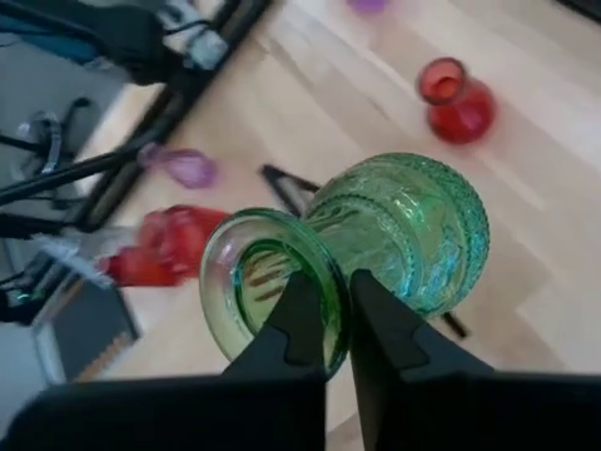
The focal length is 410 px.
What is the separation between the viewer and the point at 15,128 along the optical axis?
269.8 centimetres

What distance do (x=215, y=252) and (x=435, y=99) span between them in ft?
1.015

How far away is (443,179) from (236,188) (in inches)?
18.32

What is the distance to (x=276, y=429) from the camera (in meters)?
0.036

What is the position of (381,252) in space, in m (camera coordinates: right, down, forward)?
(0.026, 0.009, 0.133)

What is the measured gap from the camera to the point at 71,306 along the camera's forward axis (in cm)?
212.7

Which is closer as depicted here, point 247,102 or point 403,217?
point 403,217

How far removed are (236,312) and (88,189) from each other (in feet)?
2.522

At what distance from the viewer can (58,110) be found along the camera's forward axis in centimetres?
243.0

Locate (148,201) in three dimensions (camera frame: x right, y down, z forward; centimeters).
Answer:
(-26.7, -4.3, 70.6)

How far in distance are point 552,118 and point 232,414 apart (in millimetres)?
465

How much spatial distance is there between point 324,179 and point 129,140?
1.286 ft

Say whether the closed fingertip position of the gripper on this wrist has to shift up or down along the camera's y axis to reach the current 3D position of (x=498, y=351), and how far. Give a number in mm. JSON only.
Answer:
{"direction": "down", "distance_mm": 107}

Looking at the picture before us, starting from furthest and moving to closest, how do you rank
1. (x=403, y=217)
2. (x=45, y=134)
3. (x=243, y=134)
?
(x=45, y=134) → (x=243, y=134) → (x=403, y=217)

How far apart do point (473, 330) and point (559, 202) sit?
0.492 ft

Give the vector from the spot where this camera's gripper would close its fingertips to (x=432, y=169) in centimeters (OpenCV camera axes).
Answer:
(4.7, -4.1, 6.2)

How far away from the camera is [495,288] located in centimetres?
41.3

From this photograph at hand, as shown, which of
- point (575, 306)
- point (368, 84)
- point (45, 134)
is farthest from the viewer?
point (45, 134)

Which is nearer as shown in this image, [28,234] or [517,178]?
[517,178]

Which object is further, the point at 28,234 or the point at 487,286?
the point at 28,234

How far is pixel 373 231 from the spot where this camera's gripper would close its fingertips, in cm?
3.5

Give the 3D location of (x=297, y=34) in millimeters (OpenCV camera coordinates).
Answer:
(-5, -275, 582)

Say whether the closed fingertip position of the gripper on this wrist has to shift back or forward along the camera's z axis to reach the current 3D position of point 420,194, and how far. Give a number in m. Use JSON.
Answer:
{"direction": "forward", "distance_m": 0.047}

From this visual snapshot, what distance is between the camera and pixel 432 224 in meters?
0.152

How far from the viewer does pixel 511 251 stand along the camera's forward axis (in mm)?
409

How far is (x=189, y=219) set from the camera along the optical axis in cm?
27.5

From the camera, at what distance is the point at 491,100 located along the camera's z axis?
40.0 cm
